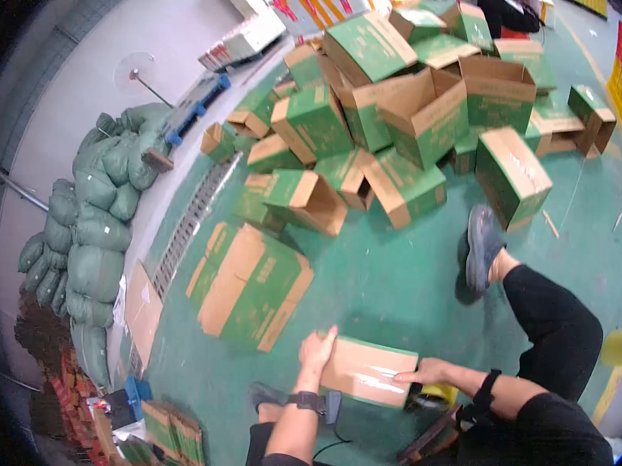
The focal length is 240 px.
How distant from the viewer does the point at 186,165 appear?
196.8 cm

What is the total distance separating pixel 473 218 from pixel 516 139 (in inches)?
11.97

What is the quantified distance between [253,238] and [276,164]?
1.187 ft

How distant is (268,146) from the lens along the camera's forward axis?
0.986 meters

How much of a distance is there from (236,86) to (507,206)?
8.796ft

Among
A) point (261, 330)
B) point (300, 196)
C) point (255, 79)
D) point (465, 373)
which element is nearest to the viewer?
point (465, 373)

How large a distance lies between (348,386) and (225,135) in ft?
5.431

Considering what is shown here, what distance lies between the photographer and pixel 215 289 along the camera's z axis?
72.2cm

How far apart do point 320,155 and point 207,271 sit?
632 millimetres

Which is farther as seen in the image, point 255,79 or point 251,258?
point 255,79

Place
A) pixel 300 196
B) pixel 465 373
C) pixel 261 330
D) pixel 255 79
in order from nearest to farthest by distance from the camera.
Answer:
pixel 465 373, pixel 300 196, pixel 261 330, pixel 255 79

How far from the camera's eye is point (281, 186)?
77.0 cm

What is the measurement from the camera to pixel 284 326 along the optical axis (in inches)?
32.02

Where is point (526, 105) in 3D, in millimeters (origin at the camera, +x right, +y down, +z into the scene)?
(624, -383, 404)

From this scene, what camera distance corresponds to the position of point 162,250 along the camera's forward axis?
1626mm

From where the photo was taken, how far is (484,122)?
559mm

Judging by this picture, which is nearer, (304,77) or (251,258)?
(251,258)

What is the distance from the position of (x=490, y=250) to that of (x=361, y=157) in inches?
20.50

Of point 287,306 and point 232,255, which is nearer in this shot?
point 232,255

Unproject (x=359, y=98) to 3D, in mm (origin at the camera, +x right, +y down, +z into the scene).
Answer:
(136, -396, 609)

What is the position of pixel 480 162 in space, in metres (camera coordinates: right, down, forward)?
(0.528, -0.225, 0.590)

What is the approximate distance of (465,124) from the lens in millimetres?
559

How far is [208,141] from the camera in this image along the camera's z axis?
53.14 inches
